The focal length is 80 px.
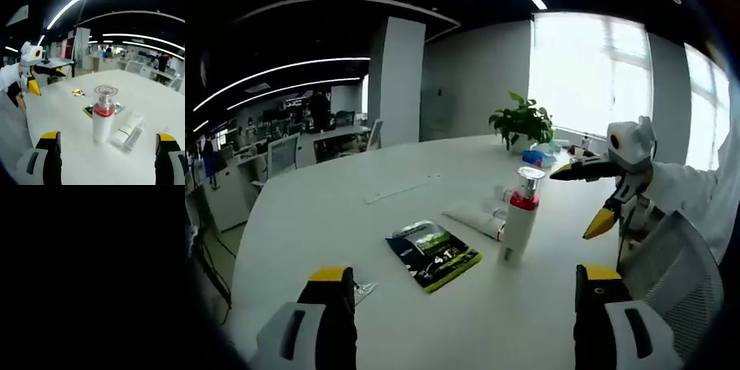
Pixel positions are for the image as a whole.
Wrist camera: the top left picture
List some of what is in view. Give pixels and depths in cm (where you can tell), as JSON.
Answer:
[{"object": "clear tube", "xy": [131, 138]}, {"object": "white tube", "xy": [126, 127], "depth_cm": 22.6}, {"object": "pump bottle", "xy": [103, 114], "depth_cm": 14.8}]

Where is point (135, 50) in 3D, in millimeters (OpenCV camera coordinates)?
(2155, -2327, 3516)

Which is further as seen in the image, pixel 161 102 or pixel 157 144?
pixel 161 102

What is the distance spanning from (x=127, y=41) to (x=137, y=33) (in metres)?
0.811

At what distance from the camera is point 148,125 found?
0.810ft

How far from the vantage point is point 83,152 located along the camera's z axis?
0.594ft

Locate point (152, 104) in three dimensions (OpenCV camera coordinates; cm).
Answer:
(33.7, 7.0, 36.9)

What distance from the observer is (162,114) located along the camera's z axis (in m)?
0.291

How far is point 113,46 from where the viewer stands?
402.7 centimetres

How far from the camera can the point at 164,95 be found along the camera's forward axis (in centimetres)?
47.2

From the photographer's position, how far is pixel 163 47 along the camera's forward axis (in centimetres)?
262.1

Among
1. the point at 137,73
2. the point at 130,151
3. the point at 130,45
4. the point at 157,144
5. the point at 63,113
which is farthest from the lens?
the point at 130,45

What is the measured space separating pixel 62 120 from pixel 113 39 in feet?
16.202

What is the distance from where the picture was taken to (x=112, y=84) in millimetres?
608

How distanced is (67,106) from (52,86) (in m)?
0.286

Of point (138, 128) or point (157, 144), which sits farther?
point (138, 128)

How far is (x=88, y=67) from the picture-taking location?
3.754 m

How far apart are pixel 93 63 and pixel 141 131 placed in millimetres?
3686
